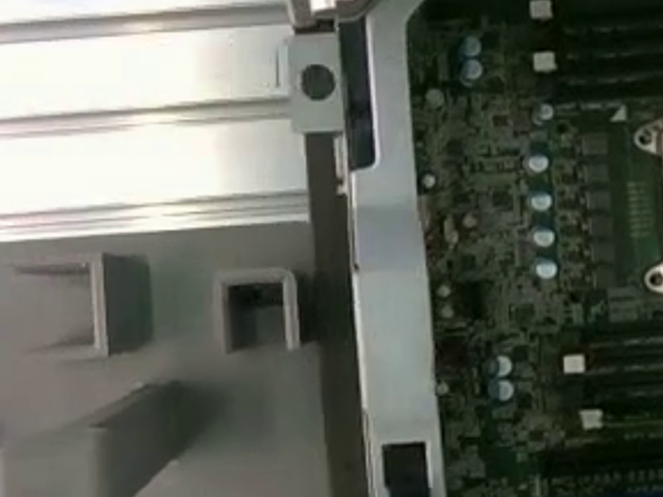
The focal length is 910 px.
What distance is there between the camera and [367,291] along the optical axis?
8.10 inches

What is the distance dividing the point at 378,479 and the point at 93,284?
0.541 ft

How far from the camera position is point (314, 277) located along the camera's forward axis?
14.40 inches

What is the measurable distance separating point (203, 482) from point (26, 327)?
94 mm

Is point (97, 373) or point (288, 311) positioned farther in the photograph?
point (97, 373)

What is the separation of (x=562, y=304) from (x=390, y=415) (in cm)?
16.9

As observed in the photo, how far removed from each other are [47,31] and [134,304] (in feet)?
0.399

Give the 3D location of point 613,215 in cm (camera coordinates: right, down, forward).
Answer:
(11.1, -1.3, 35.4)

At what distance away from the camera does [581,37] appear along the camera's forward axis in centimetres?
35.6

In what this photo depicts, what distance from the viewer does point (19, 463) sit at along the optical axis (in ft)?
0.760

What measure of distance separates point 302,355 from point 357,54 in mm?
171

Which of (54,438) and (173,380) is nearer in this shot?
(54,438)

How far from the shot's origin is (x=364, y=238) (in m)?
0.214

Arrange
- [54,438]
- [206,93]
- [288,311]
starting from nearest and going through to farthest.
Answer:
[54,438], [288,311], [206,93]

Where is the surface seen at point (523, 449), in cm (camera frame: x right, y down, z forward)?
(7.5, 7.9, 35.3)

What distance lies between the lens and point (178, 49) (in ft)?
1.247

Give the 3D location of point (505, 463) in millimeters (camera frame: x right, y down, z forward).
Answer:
(68, 84, 354)

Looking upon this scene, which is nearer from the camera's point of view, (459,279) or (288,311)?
(288,311)

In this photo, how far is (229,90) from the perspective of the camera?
379mm

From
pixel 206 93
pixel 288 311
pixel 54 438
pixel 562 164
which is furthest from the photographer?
pixel 206 93

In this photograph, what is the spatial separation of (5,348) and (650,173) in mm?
267

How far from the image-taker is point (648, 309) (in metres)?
0.354

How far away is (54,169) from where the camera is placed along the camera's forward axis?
1.247 feet
